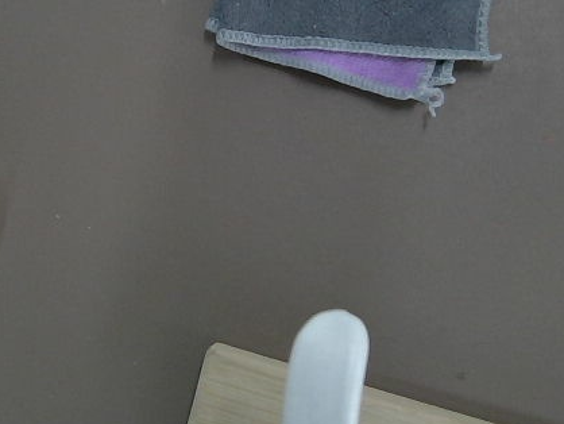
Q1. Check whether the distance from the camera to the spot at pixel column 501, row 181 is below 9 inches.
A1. Nope

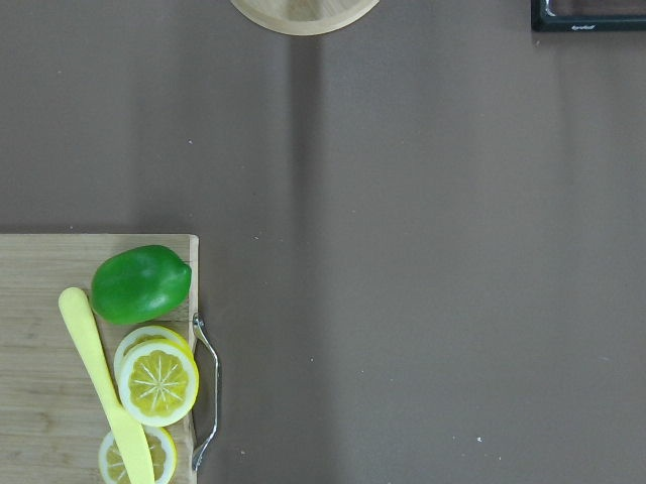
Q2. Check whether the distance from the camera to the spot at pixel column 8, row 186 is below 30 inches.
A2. Yep

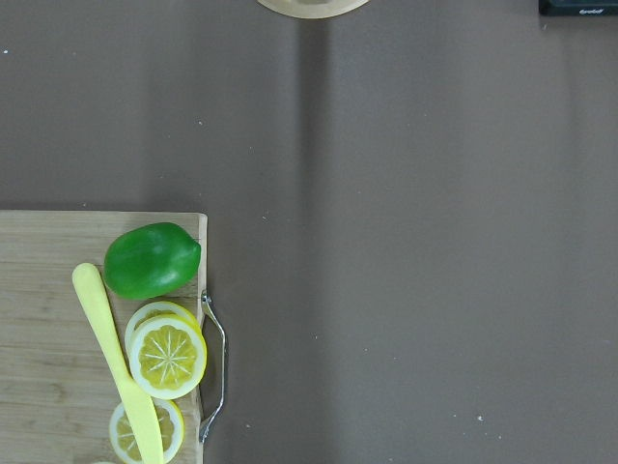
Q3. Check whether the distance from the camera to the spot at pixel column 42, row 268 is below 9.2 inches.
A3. Nope

